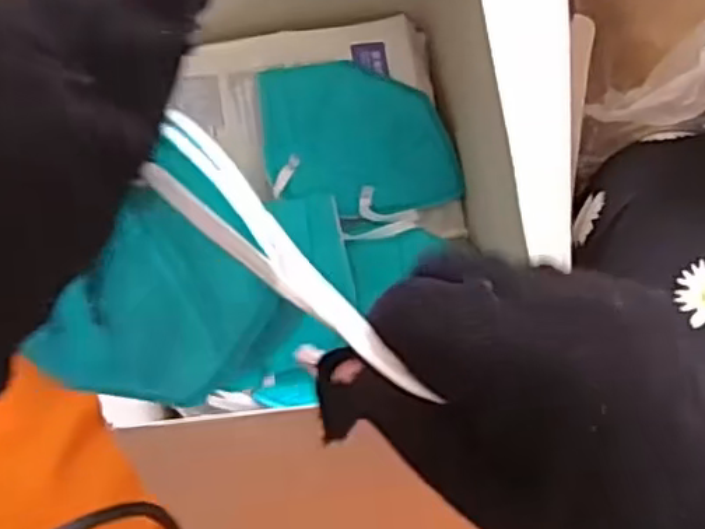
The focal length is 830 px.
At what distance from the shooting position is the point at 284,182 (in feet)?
1.663

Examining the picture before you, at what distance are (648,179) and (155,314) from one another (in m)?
0.341

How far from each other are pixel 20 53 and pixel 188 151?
52 mm

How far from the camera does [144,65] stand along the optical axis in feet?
0.810

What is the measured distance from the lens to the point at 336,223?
49.4 cm

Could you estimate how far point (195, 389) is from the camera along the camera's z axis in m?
0.274

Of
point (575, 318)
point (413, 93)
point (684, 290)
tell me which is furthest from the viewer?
point (413, 93)

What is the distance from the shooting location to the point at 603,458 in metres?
0.203

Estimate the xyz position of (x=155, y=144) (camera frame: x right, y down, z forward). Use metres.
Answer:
(-0.060, -0.036, 0.256)

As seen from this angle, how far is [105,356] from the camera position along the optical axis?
0.288 metres

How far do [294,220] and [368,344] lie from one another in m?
0.274

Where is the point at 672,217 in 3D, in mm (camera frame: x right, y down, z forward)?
(188, -28, 482)

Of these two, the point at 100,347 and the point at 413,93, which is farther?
the point at 413,93

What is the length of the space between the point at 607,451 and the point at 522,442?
0.021 metres

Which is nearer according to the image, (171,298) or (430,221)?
(171,298)

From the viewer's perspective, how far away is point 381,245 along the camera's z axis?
501mm

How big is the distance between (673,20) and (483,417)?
1.367ft

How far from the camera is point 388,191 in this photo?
50.4cm

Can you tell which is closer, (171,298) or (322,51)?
(171,298)

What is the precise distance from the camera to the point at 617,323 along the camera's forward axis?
216 mm

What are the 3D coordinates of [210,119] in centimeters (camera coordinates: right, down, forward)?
(-9.0, -9.2, 53.4)

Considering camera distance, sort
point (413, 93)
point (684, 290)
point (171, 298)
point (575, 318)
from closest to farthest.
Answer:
1. point (575, 318)
2. point (171, 298)
3. point (684, 290)
4. point (413, 93)
